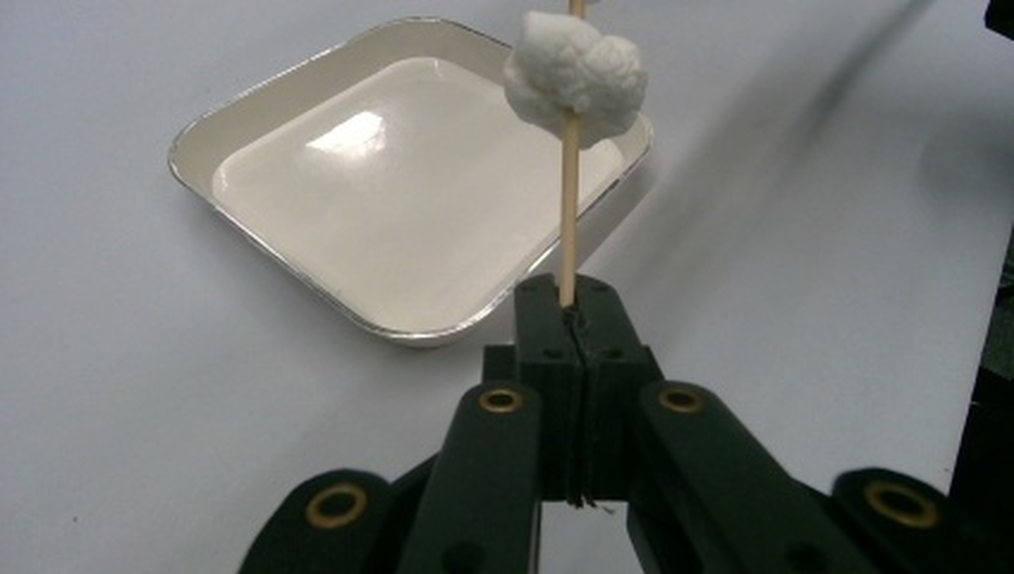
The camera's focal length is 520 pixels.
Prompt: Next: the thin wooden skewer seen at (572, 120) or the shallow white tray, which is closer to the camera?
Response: The thin wooden skewer

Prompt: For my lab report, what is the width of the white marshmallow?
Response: Roughly 2.7 cm

